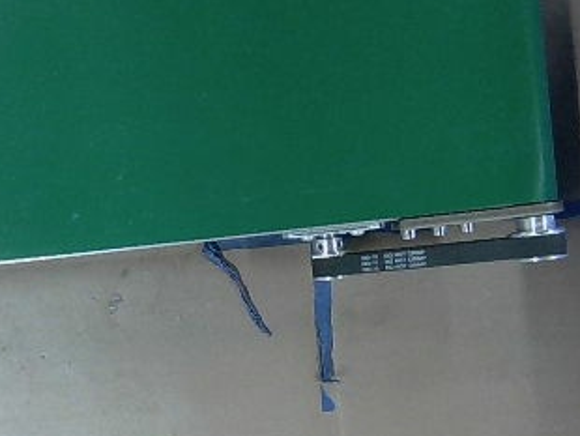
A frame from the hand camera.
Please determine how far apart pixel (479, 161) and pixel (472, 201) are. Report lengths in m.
roughly 0.019 m
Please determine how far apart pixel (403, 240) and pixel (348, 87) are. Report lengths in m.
roughly 0.080 m
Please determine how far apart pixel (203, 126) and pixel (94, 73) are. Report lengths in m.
roughly 0.058 m
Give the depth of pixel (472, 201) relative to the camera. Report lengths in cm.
roughly 42.0 cm
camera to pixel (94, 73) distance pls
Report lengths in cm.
roughly 41.8 cm
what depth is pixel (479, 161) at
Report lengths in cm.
roughly 42.1 cm
